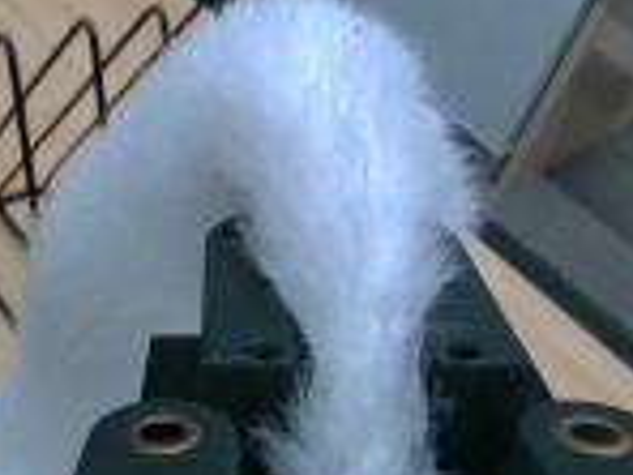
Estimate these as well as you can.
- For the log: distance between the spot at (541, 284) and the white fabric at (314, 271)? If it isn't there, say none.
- 1.50 metres
